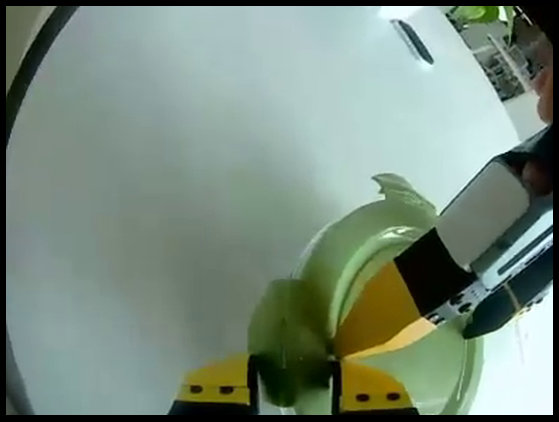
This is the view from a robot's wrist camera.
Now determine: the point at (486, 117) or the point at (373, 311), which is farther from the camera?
point at (486, 117)
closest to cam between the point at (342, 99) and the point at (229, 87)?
point at (229, 87)
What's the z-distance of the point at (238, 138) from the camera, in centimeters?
22.1
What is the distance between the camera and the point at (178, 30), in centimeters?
23.1
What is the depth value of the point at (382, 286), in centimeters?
10.2
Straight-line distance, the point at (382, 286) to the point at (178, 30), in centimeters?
26.9
